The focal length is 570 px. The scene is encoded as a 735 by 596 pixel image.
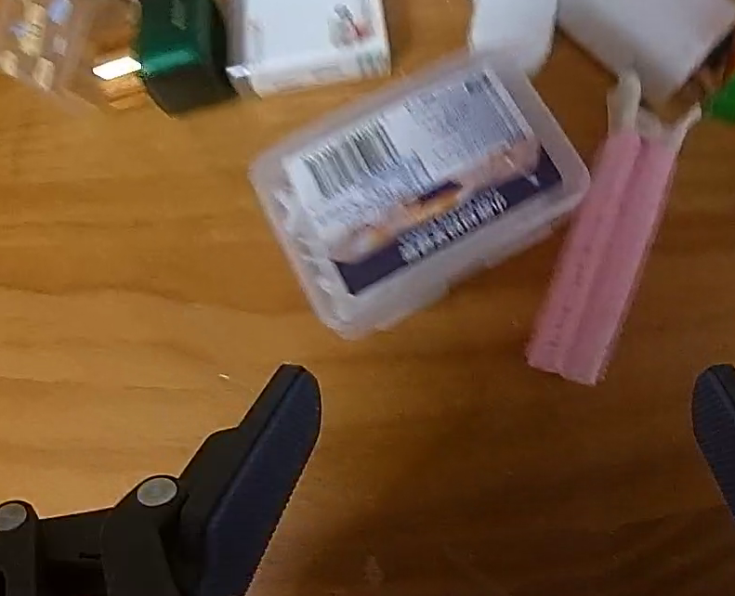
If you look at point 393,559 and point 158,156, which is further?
point 158,156

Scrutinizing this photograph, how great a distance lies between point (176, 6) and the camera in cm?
16.7

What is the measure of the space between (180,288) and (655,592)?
0.197m

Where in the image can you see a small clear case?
[54,38]

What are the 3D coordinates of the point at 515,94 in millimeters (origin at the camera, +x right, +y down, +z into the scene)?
(43, -61, 158)

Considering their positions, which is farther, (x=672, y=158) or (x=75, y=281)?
(x=75, y=281)

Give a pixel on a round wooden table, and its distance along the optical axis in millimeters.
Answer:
(35, 252), 200 millimeters

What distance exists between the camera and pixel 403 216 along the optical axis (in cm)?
15.6

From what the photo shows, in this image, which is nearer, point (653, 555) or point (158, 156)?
point (653, 555)

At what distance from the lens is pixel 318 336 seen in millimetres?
188

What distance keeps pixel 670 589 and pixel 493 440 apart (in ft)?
0.291

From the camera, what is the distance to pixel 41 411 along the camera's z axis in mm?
192

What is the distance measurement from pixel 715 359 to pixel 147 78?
0.713 ft

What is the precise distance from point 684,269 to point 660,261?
0.010 metres

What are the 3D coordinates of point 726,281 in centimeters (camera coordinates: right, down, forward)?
(12.9, -0.3, 17.8)

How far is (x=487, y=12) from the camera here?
181 millimetres

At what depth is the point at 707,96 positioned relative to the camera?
17.8 cm

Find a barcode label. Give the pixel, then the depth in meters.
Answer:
(413, 191), 0.156 meters

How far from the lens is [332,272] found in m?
0.158

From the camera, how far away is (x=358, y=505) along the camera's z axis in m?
0.180
